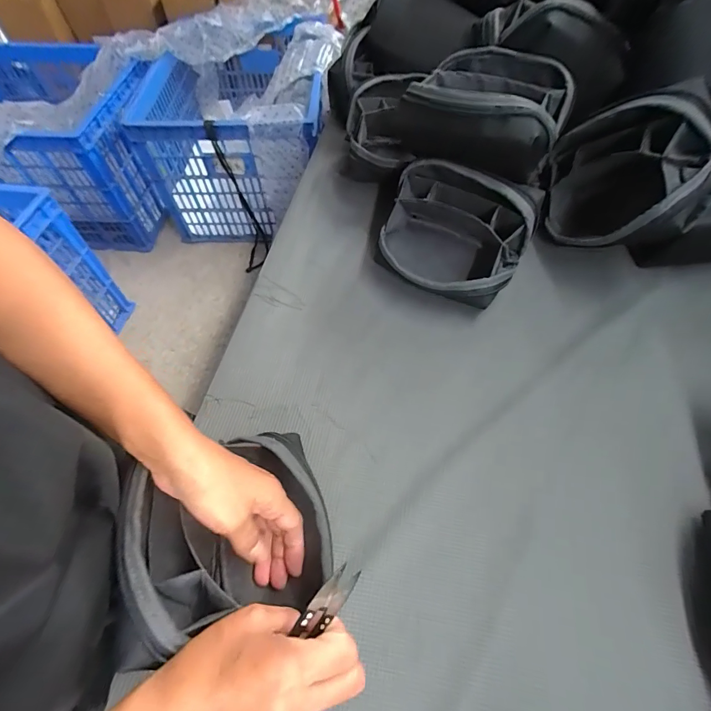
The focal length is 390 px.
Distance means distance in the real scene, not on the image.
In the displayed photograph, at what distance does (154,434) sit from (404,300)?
0.327 metres

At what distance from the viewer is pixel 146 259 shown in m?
1.836

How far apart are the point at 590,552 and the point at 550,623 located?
71 mm

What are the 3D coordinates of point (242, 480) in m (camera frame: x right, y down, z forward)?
(-0.079, 0.088, 0.274)

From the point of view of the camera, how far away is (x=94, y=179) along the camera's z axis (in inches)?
61.27

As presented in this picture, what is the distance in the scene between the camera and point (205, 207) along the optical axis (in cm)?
172.5

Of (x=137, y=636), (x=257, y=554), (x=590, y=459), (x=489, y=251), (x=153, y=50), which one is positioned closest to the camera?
(x=137, y=636)

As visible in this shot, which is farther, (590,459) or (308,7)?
(308,7)

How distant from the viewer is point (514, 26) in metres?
0.450

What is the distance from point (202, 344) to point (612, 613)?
1.442 m

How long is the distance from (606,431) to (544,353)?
10.2 cm

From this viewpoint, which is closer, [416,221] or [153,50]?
[416,221]

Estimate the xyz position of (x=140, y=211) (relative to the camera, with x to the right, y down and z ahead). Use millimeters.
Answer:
(-984, -660, 1787)

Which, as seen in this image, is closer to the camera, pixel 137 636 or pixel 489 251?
pixel 137 636

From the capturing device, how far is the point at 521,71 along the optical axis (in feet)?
1.413

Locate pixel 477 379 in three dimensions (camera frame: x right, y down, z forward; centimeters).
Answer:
(13.5, 2.7, 43.1)

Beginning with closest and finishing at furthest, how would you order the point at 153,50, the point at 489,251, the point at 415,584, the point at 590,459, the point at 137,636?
1. the point at 137,636
2. the point at 415,584
3. the point at 590,459
4. the point at 489,251
5. the point at 153,50

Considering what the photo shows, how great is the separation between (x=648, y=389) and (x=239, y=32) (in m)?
2.631

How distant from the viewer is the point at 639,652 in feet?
0.997

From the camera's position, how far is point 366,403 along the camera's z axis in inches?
16.39

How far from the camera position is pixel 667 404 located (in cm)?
41.3

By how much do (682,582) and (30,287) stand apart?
0.543 metres

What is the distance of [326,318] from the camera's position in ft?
1.569
